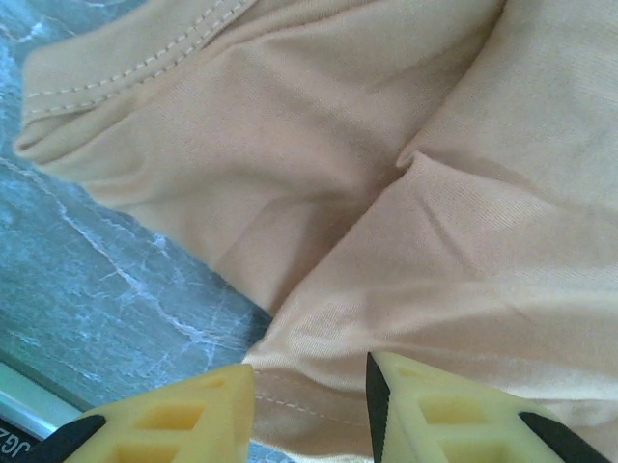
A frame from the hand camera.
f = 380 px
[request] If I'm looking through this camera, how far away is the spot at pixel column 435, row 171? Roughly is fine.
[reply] 9 cm
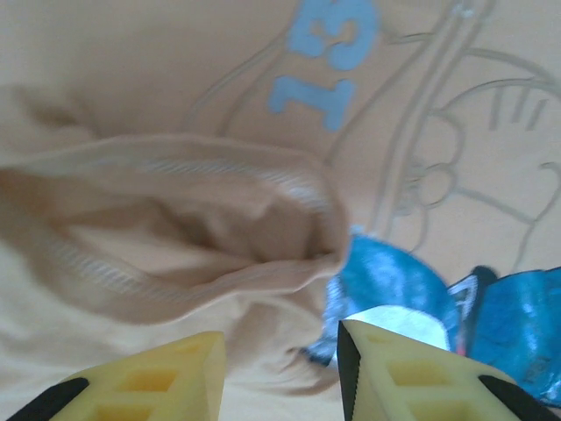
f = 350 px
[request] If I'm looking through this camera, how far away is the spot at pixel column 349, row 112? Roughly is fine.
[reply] 13 cm
